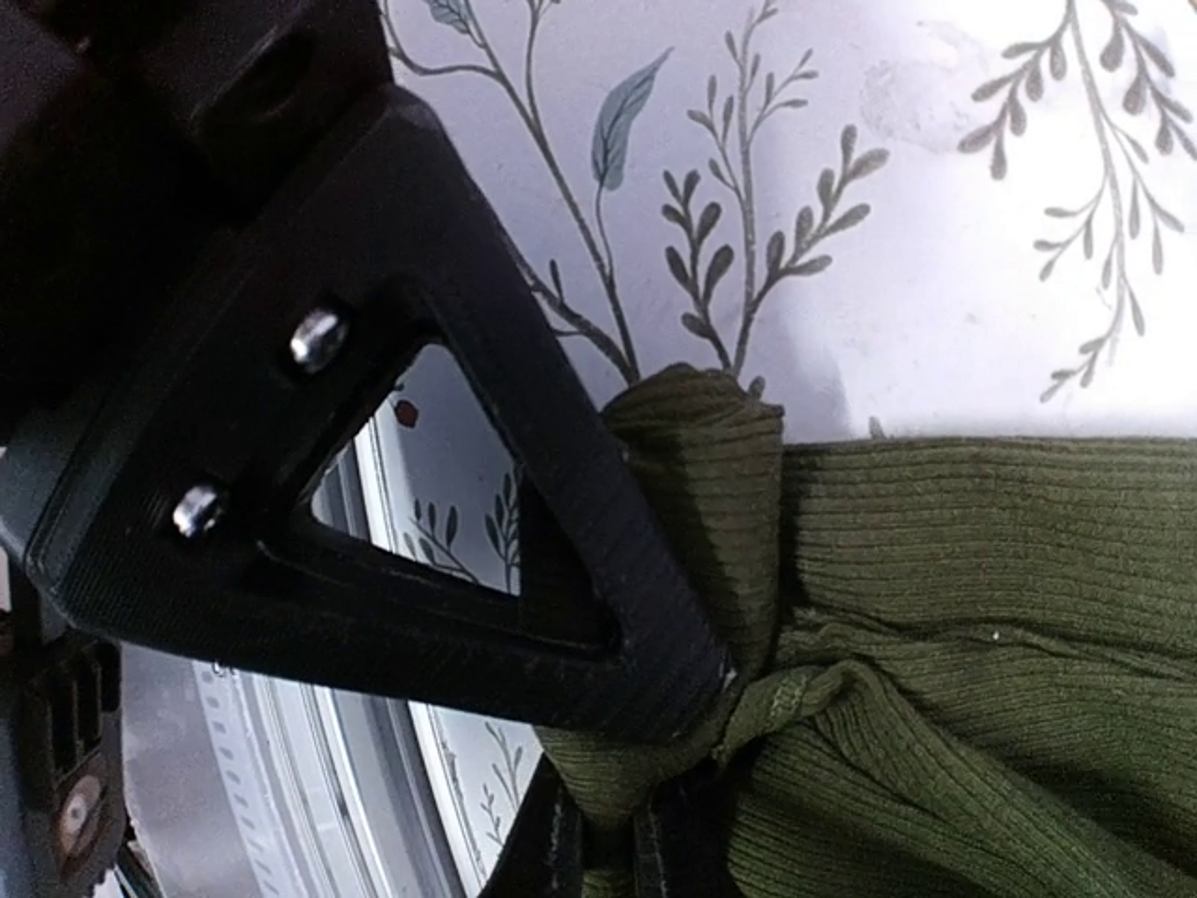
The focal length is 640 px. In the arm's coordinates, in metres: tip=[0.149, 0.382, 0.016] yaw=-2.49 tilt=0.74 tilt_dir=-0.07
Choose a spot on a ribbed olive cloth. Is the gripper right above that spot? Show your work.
Ribbed olive cloth: pixel (958, 618)
Going straight down, the gripper lands at: (644, 746)
Error right in the picture ≈ 0.050 m
Error up in the picture ≈ 0.028 m
Picture right, in the arm's axes = (cos(yaw), sin(yaw)) = (cos(-2.49), sin(-2.49)) = (-0.795, -0.606)
Picture up, in the arm's axes = (-sin(yaw), cos(yaw)) = (0.606, -0.795)
Move = error right × picture right + error up × picture up = 0.050 × (-0.795, -0.606) + 0.028 × (0.606, -0.795) = (-0.023, -0.053) m
Target = tip + move = (0.149, 0.382) + (-0.023, -0.053) = (0.126, 0.329) m
Length of the move = √((-0.023)² + (-0.053)²) = 0.058 m
Lined up (within 0.02 m)? 0.058 ≥ 0.02, so no
